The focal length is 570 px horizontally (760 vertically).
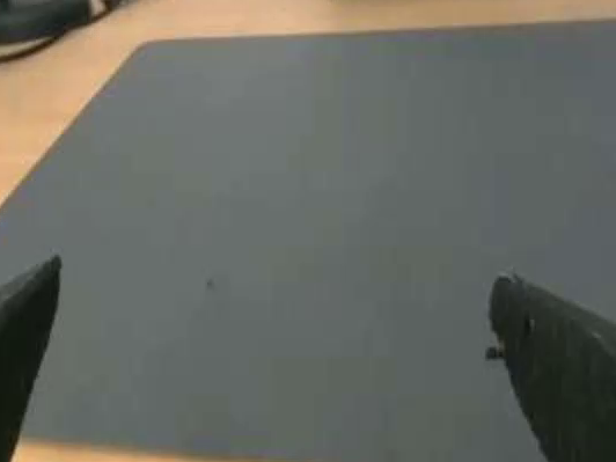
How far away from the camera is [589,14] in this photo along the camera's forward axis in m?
0.52

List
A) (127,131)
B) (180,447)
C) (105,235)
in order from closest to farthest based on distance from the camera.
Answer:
(180,447) → (105,235) → (127,131)

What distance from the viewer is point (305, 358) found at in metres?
0.20

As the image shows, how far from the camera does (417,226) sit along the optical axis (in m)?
0.27

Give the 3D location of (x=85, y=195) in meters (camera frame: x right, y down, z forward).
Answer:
(-0.123, -0.015, 0.298)

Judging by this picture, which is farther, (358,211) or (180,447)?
(358,211)

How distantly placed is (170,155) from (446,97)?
179mm

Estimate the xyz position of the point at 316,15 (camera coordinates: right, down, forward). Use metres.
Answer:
(0.006, -0.158, 0.574)

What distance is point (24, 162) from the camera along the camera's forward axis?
0.34m

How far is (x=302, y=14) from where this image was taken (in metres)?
0.58

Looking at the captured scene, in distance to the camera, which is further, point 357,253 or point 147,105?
point 147,105

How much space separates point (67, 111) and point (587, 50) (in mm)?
379

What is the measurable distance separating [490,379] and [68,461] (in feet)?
0.47

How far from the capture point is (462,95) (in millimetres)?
384

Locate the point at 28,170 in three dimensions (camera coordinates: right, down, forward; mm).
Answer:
(-172, -29, 328)

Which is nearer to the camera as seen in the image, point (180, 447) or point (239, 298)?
point (180, 447)

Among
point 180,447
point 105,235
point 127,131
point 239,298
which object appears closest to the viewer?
point 180,447

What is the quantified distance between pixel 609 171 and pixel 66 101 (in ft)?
1.17

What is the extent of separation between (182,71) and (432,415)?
331mm

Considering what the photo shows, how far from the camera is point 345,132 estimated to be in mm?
348

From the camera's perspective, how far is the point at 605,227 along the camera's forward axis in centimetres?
26.5

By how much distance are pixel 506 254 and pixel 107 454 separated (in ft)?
0.57

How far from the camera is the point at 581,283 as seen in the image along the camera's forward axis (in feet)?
0.77
